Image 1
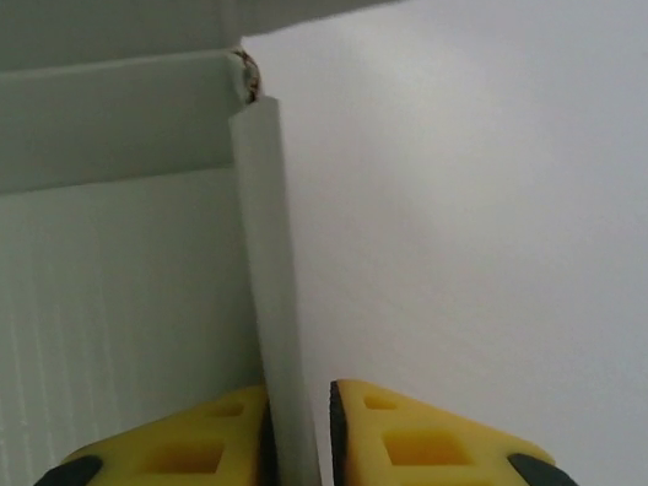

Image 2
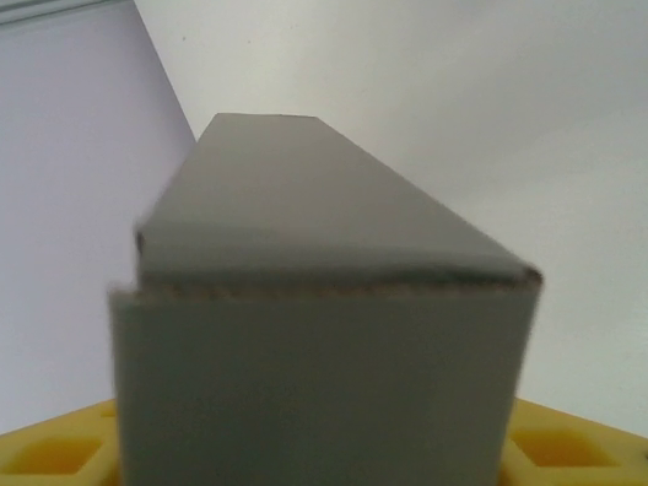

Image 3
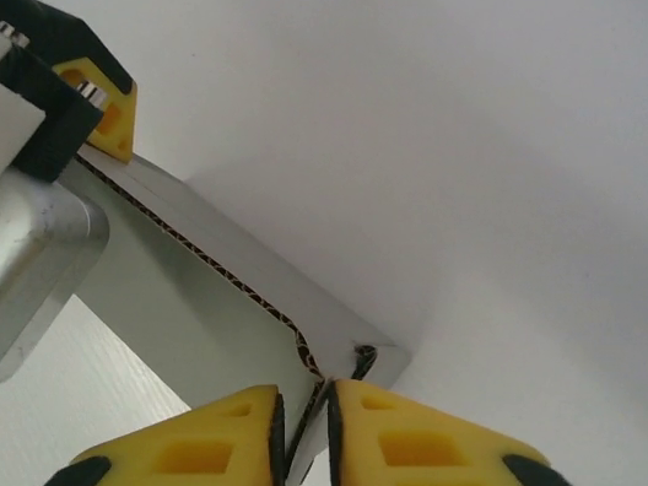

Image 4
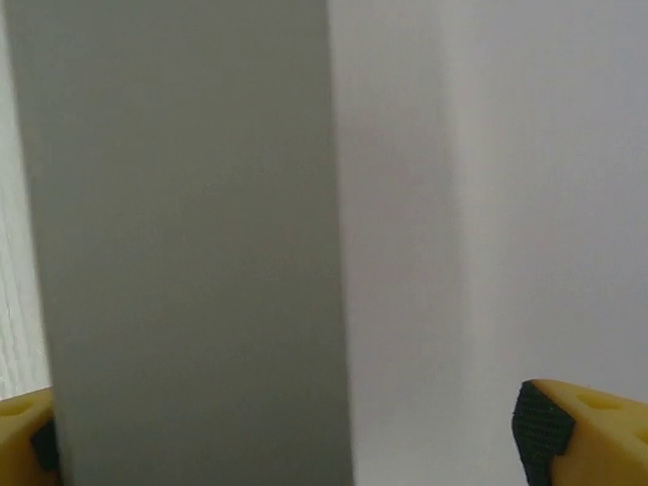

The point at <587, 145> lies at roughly 0.195 metres from the camera.
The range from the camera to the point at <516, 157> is 0.189 metres.
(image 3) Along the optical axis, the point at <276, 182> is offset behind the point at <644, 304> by 0.048 metres.
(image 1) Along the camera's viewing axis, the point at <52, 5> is 0.091 metres out.
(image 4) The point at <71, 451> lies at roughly 0.066 metres from the camera.
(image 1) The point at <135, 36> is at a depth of 0.094 metres.
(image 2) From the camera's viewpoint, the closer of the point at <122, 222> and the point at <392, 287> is the point at <392, 287>.
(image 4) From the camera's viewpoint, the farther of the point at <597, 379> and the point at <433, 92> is the point at <597, 379>.
